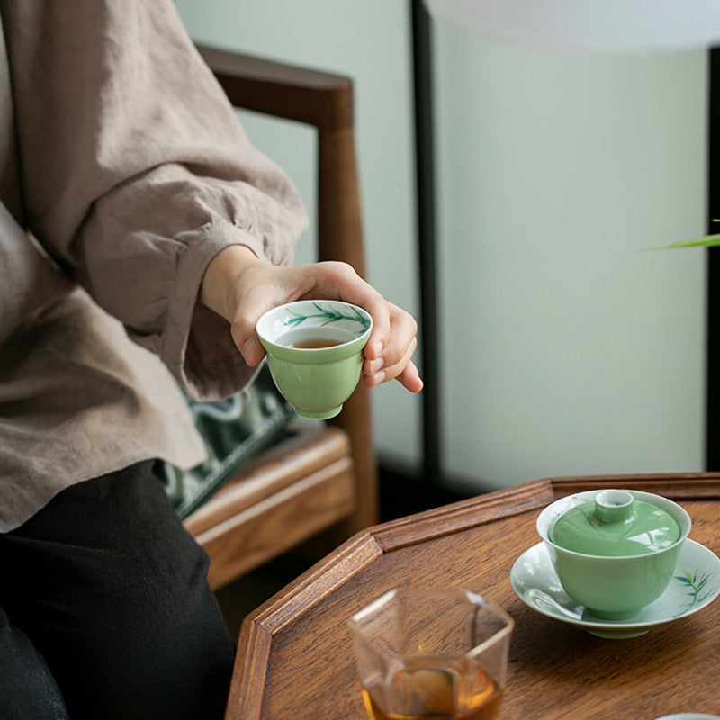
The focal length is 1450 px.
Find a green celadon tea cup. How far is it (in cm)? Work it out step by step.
Position in the image: (315, 353)
Edges: (312, 300), (319, 418)
Size in the image = √((319 − 312)² + (418 − 300)²) = 118 px
Actual size ≈ 7.8 cm
Distance from the camera = focal length × actual size / size in the image = 1450 × 7.8 / 118 = 95.8 cm
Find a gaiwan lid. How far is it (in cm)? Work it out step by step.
Position in the image: (615, 526)
Edges: (550, 527), (679, 526)
Size in the image = √((679 − 550)² + (527 − 526)²) = 129 px
Actual size ≈ 7.6 cm
Distance from the camera = focal length × actual size / size in the image = 1450 × 7.6 / 129 = 85.4 cm
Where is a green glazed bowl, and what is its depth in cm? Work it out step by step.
Position in the image: (614, 571)
Edges: (551, 556), (675, 565)
Size in the image = √((675 − 551)² + (565 − 556)²) = 124 px
Actual size ≈ 7.3 cm
Distance from the camera = focal length × actual size / size in the image = 1450 × 7.3 / 124 = 85.4 cm
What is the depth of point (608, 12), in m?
1.101
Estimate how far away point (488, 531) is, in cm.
99.8
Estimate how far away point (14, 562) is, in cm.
100.3
